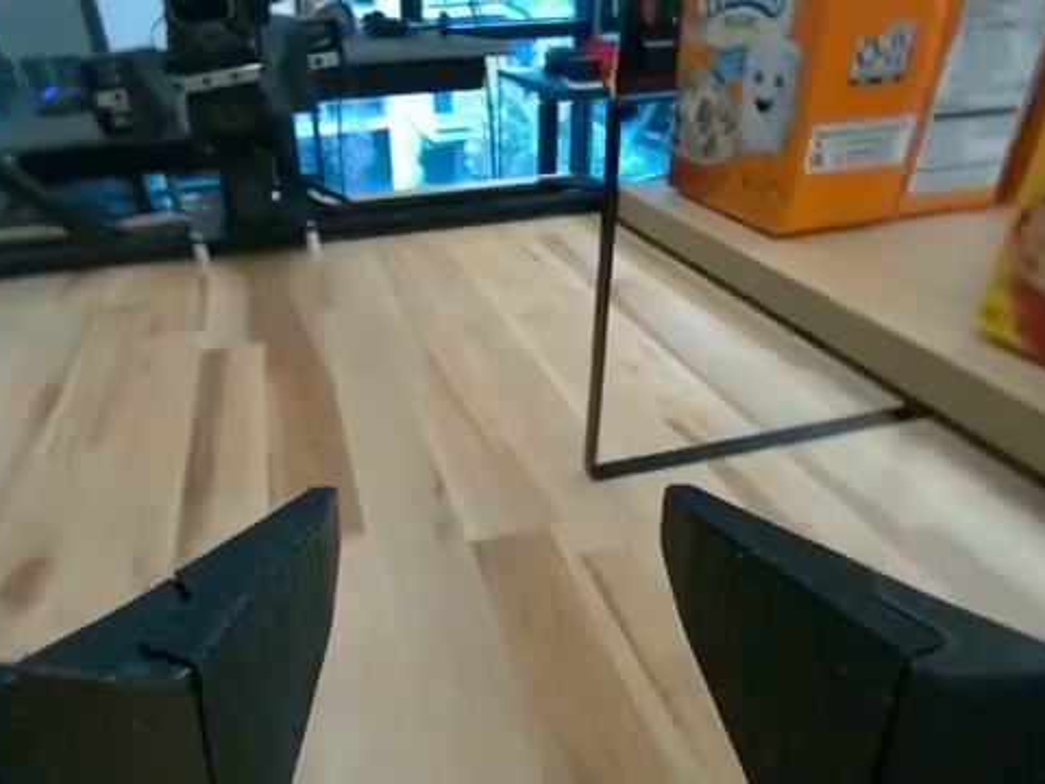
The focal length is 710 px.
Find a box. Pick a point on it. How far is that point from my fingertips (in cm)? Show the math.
Where the fingertips would meet: at (511, 513), depth ≈ 10.9 cm
Box: at (808, 72), depth ≈ 19.7 cm
Forward = object depth − fingertip depth = 19.7 − 10.9 = 8.8 cm
Right of the fingertips ≈ 9.3 cm
Down from the fingertips ≈ -10.9 cm
Total distance = √(forward² + right² + down²) = √(8.8² + 9.3² + (-10.9)²) = 16.8 cm
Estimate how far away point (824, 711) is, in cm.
6.7
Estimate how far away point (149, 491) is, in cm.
36.8
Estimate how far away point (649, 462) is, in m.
0.371
